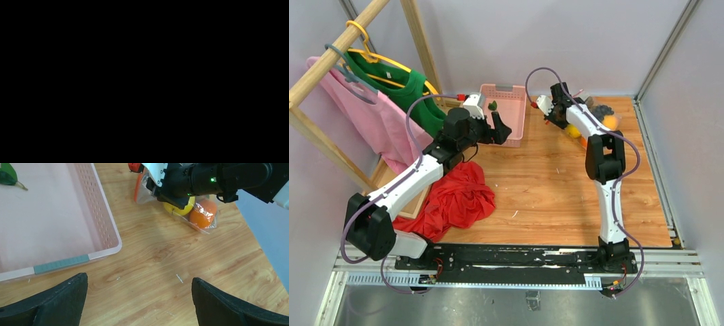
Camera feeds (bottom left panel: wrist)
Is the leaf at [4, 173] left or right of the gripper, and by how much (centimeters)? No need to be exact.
Should be 27 cm left.

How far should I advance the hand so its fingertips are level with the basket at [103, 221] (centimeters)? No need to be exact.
The basket at [103, 221] is 21 cm ahead.

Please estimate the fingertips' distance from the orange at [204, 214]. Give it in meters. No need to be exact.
approx 0.38 m

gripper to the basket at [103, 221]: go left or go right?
Easy: left.

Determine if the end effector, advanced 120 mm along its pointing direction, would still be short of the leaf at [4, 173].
yes

